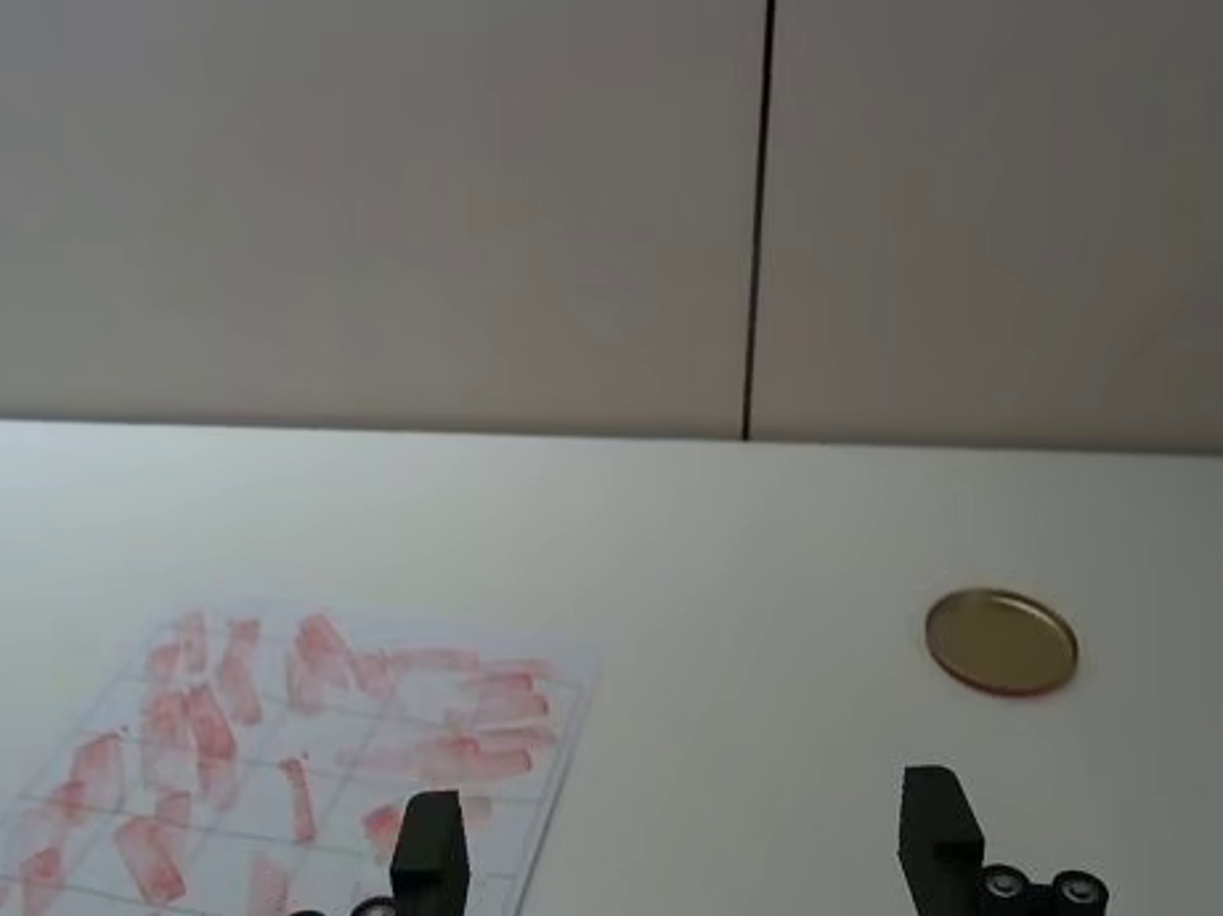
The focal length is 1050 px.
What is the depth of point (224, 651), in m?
0.450
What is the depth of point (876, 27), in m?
0.459
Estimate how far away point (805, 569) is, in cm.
49.6
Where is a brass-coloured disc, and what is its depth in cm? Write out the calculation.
Position in the image: (996, 641)
Edges: (928, 624), (1074, 660)
Apparent span = √((1074 − 928)² + (660 − 624)²) = 150 px
Actual span ≈ 6.2 cm
Depth = focal length × actual span ÷ apparent span = 1050 × 6.2 ÷ 150 = 43.4 cm
